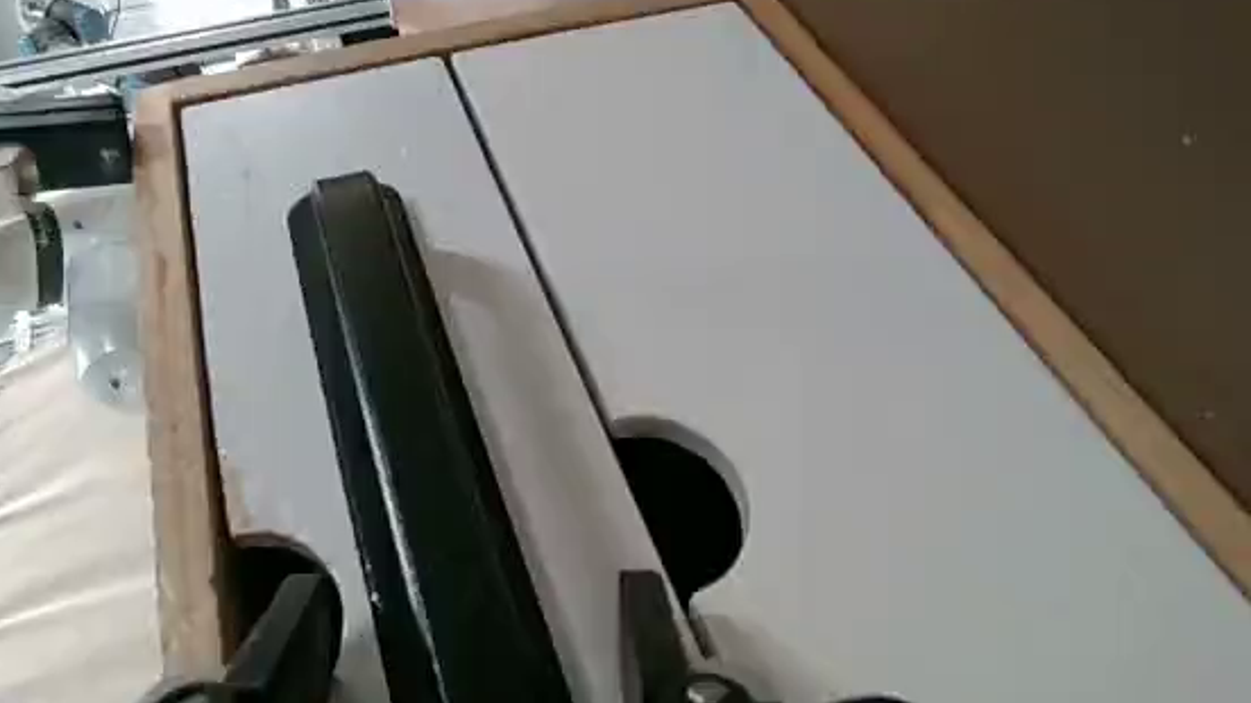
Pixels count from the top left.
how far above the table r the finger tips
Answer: about 0.15 m
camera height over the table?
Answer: about 0.16 m
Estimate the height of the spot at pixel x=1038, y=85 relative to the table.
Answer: about 0.00 m
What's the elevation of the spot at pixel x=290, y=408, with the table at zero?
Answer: about 0.18 m
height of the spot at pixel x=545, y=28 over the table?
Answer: about 0.08 m
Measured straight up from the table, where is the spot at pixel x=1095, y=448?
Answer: about 0.02 m
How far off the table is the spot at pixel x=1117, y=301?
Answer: about 0.00 m
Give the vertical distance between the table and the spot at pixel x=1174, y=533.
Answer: about 0.02 m
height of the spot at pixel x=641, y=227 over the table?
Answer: about 0.08 m
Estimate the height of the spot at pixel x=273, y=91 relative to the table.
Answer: about 0.17 m
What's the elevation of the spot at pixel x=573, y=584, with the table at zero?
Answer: about 0.13 m
